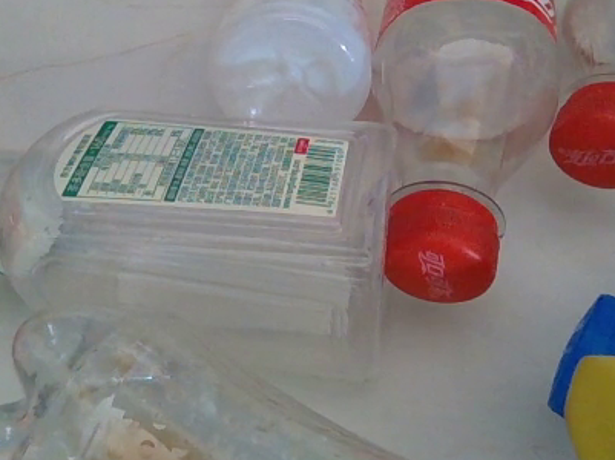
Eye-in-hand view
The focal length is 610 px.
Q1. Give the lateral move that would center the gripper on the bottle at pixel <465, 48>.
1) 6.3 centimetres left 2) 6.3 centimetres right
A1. 2

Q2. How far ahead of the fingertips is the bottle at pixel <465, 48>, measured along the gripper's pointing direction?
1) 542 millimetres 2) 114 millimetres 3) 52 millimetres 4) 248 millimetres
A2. 2

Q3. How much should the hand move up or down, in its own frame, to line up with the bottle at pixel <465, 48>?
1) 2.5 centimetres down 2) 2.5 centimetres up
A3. 2

